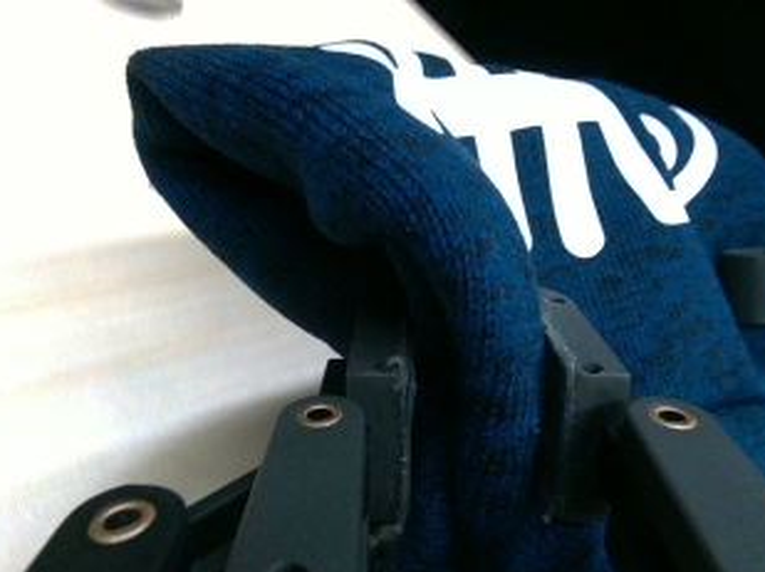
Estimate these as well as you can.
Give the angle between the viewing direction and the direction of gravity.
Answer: Around 46°
